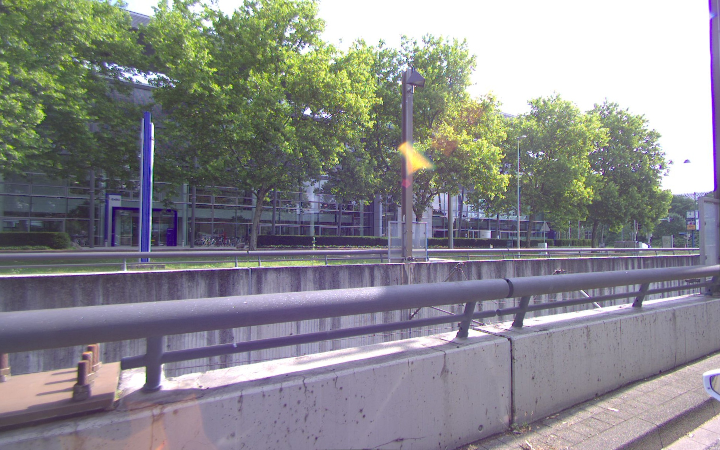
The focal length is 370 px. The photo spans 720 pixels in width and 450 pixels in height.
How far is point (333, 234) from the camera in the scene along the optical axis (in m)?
35.5

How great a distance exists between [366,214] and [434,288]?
4195 centimetres

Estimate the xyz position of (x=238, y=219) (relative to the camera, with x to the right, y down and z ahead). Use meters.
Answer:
(-14.52, -0.86, 43.02)

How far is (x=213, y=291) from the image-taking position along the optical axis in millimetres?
8905

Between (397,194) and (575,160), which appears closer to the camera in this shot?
(397,194)

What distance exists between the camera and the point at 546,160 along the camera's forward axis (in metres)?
33.8

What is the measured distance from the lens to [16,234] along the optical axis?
23781 millimetres

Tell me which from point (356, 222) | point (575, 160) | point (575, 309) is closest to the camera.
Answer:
point (575, 309)

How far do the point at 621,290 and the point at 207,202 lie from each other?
4305 centimetres

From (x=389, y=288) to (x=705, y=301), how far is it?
25.7ft

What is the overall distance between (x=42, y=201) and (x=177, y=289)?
42.8 m

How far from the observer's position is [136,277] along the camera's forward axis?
8084 mm

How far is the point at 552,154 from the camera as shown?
35.4 meters

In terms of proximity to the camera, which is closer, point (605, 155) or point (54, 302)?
point (54, 302)

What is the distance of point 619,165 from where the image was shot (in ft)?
129

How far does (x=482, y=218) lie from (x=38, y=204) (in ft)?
221

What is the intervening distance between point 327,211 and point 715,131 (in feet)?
169

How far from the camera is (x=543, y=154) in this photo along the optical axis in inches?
1587

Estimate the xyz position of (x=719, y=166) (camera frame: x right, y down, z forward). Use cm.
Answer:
(541, -90, 560)

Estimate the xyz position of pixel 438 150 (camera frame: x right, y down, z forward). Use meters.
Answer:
(4.99, -4.87, 24.31)

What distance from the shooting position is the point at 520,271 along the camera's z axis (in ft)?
48.8

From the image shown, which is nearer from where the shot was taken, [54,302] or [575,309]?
[54,302]

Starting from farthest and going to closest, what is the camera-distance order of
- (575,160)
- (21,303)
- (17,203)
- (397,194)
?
(17,203) → (575,160) → (397,194) → (21,303)
